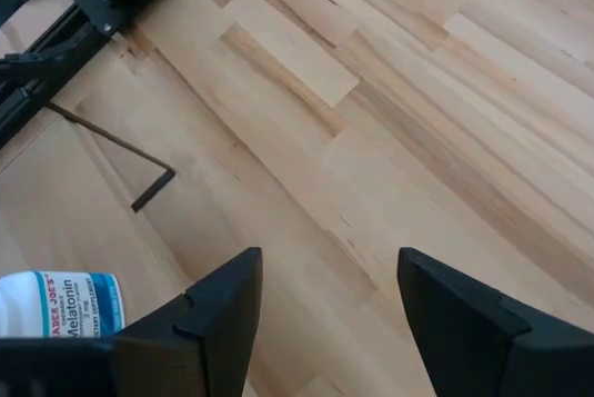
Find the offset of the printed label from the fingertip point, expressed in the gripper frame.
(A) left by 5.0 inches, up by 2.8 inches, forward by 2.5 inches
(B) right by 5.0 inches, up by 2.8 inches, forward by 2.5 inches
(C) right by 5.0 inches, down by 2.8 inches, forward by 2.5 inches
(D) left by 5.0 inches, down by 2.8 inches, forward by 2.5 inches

D

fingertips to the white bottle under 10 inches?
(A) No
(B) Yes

B

